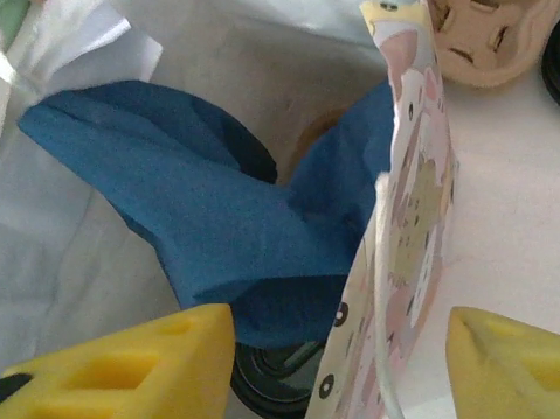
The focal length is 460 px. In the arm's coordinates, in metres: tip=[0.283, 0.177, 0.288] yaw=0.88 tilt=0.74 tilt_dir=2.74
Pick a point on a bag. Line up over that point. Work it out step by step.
Bag: pixel (242, 0)
Spot straight below the gripper: (360, 319)
Error right in the picture ≈ -0.059 m
Error up in the picture ≈ 0.124 m
Picture right, in the arm's axes = (cos(yaw), sin(yaw)) = (cos(0.88), sin(0.88)) = (0.637, 0.771)
Picture up, in the arm's axes = (-sin(yaw), cos(yaw)) = (-0.771, 0.637)
Move = error right × picture right + error up × picture up = -0.059 × (0.637, 0.771) + 0.124 × (-0.771, 0.637) = (-0.133, 0.033) m
New position = tip + move = (0.283, 0.177) + (-0.133, 0.033) = (0.150, 0.210) m
Distance to move = √((-0.133)² + 0.033²) = 0.137 m
Lined up before moving (within 0.02 m)? 0.137 ≥ 0.02, so no
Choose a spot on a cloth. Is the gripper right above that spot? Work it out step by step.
Cloth: pixel (246, 242)
Spot straight below the gripper: (360, 319)
Error right in the picture ≈ -0.041 m
Error up in the picture ≈ 0.021 m
Picture right, in the arm's axes = (cos(yaw), sin(yaw)) = (cos(0.88), sin(0.88)) = (0.637, 0.771)
Picture up, in the arm's axes = (-sin(yaw), cos(yaw)) = (-0.771, 0.637)
Move = error right × picture right + error up × picture up = -0.041 × (0.637, 0.771) + 0.021 × (-0.771, 0.637) = (-0.042, -0.018) m
New position = tip + move = (0.283, 0.177) + (-0.042, -0.018) = (0.241, 0.159) m
Distance to move = √((-0.042)² + (-0.018)²) = 0.046 m
Lined up (within 0.02 m)? 0.046 ≥ 0.02, so no
